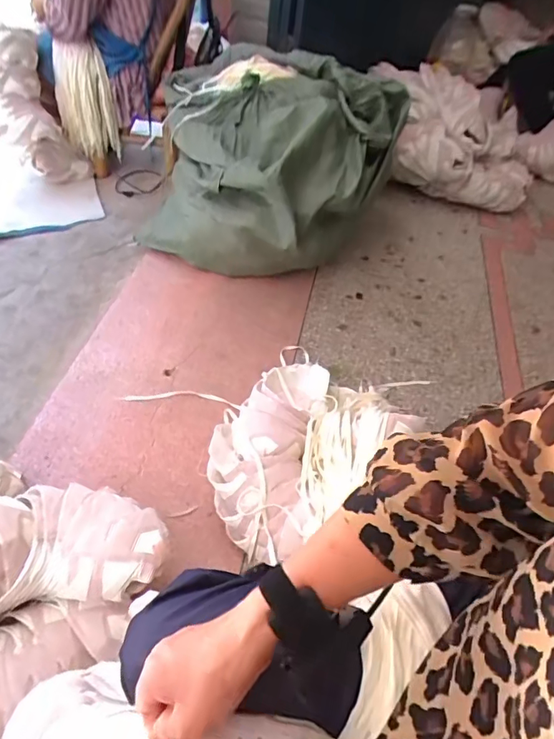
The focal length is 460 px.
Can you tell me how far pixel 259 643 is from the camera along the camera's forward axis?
0.977 ft

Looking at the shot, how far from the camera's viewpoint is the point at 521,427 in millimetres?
275

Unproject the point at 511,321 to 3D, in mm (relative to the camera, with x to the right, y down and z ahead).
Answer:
(709, -144, 1397)

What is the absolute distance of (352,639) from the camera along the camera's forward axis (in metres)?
0.332

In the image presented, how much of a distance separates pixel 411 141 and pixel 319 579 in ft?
6.026

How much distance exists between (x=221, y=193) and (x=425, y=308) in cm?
67.5

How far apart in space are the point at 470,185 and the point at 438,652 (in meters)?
1.773

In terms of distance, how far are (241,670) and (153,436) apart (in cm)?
72.8

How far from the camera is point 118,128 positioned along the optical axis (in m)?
1.547

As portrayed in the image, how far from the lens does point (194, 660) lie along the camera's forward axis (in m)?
0.307

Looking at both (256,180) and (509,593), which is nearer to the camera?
(509,593)

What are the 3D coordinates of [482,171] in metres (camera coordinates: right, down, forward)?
(0.785, -0.754, 1.763)

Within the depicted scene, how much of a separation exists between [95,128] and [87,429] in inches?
42.53

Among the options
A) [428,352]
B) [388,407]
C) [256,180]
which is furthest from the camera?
[428,352]

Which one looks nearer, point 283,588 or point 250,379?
point 283,588

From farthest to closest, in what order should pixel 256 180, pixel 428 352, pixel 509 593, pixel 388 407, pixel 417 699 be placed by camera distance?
pixel 428 352 → pixel 256 180 → pixel 388 407 → pixel 417 699 → pixel 509 593

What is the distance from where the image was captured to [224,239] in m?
1.187

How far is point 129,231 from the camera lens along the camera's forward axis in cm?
151.9

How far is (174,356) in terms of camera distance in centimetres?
113.7

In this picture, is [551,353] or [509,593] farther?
[551,353]

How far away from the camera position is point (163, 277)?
51.59 inches

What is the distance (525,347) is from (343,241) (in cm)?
60.9

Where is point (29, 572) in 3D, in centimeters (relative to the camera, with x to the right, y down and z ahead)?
(-33.8, 27.8, 63.2)
